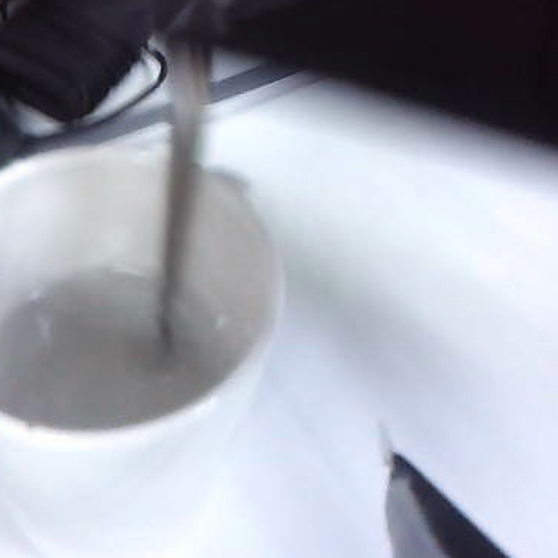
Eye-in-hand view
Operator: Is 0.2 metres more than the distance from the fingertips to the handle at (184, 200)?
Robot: Yep
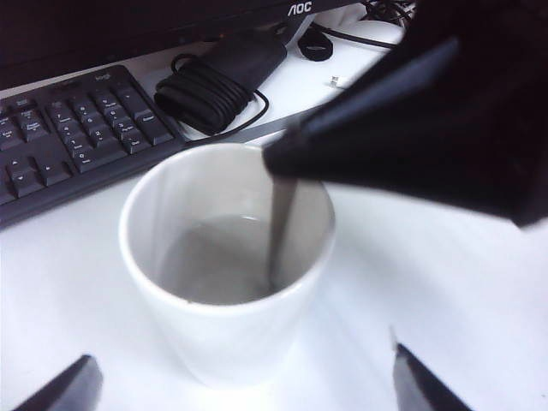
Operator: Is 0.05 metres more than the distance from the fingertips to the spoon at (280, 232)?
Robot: Nope
